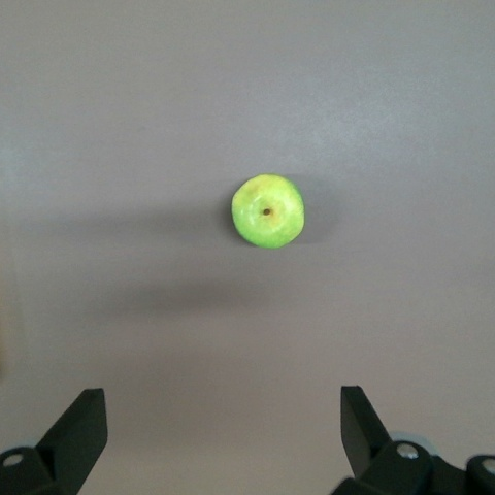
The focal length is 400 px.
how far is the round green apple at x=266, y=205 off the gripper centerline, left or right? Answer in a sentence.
For the fingers to line up with the round green apple at x=266, y=205, the hand should shift 3.0 centimetres to the right.
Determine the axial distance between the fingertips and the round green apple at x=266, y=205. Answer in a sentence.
The axial distance from the jaws to the round green apple at x=266, y=205 is 24.9 centimetres.
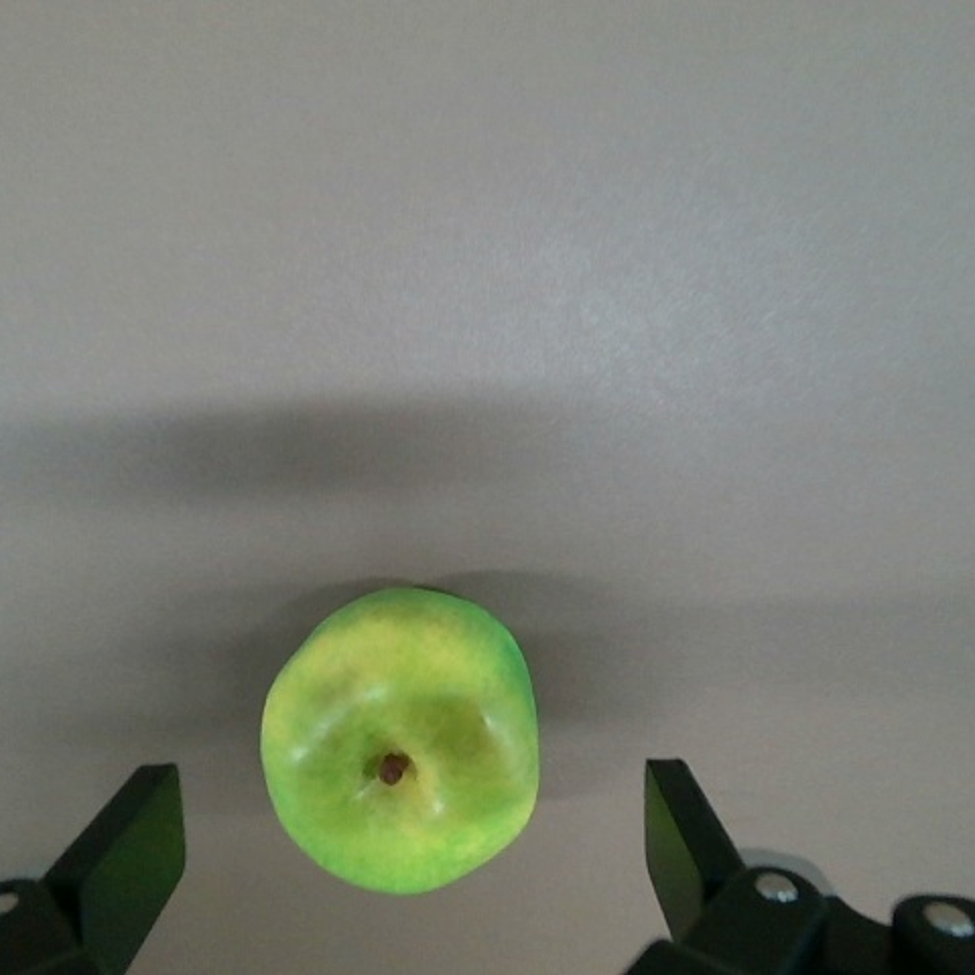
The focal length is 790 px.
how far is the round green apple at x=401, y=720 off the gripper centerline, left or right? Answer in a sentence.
For the fingers to line up with the round green apple at x=401, y=720, the hand should shift 0.5 centimetres to the left.
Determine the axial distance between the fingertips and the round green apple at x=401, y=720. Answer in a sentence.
The axial distance from the jaws to the round green apple at x=401, y=720 is 3.6 centimetres.
